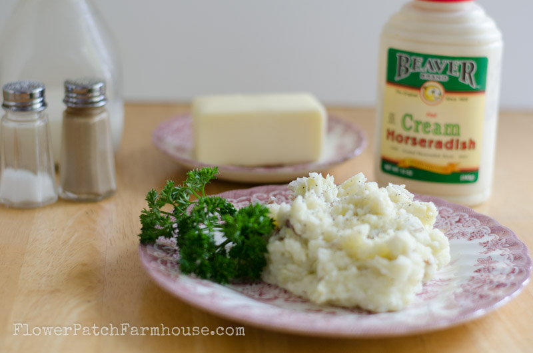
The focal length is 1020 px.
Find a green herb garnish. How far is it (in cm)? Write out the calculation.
Position in the image: (204, 228)
Edges: (146, 196), (266, 260)
Size in pixels = √((266 − 146)² + (260 − 196)²) = 136 px
Physical size ≈ 7.6 cm
Distance = focal length × physical size ÷ size in pixels = 1020 × 7.6 ÷ 136 = 57.0 cm
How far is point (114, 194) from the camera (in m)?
0.73
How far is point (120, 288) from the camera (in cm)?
59.7
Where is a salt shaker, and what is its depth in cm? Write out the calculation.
Position in the image: (86, 143)
Edges: (84, 78), (87, 200)
Size in pixels = √((87 − 84)² + (200 − 78)²) = 122 px
Physical size ≈ 8.4 cm
Distance = focal length × physical size ÷ size in pixels = 1020 × 8.4 ÷ 122 = 70.2 cm
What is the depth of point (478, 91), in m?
0.69
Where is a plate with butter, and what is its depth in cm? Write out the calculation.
Position in the image: (260, 137)
Edges: (152, 135), (366, 139)
Size in pixels = √((366 − 152)² + (139 − 135)²) = 214 px
Physical size ≈ 16.4 cm
Distance = focal length × physical size ÷ size in pixels = 1020 × 16.4 ÷ 214 = 78.2 cm
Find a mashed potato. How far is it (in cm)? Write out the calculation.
Position in the image: (354, 244)
Edges: (271, 237), (448, 252)
Size in pixels = √((448 − 271)² + (252 − 237)²) = 178 px
Physical size ≈ 9.7 cm
Distance = focal length × physical size ÷ size in pixels = 1020 × 9.7 ÷ 178 = 55.6 cm
